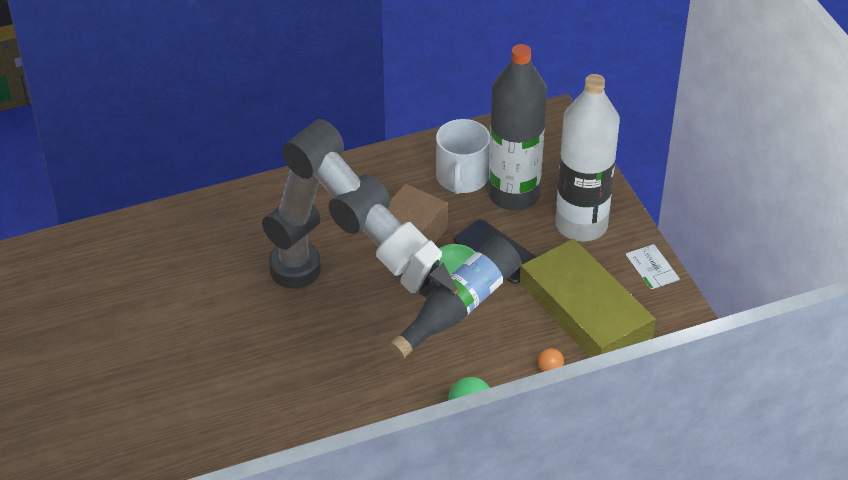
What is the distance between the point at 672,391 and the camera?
6.727 feet

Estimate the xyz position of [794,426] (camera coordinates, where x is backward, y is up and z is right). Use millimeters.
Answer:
(-2218, -248, 492)

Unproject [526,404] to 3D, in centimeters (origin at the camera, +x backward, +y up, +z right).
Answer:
(-195.5, -19.3, 12.0)

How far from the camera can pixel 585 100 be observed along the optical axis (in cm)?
257.3

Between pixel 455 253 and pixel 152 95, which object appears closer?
pixel 455 253

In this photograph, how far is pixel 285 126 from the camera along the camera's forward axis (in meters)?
4.030

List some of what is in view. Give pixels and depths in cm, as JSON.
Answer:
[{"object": "bottle", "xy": [587, 163], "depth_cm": 262.6}]

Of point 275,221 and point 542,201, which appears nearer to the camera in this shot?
point 275,221

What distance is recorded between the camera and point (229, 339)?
102.68 inches

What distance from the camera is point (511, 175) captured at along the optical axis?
274.6 cm

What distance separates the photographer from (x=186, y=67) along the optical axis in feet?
12.449

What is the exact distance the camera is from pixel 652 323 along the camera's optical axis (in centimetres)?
257.9

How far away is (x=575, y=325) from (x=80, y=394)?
2.505 ft

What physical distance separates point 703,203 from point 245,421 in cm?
108.5

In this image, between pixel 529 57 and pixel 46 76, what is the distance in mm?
1456

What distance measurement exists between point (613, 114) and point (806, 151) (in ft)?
1.156

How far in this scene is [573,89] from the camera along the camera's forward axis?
440.6cm

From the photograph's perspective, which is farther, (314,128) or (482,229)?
(482,229)
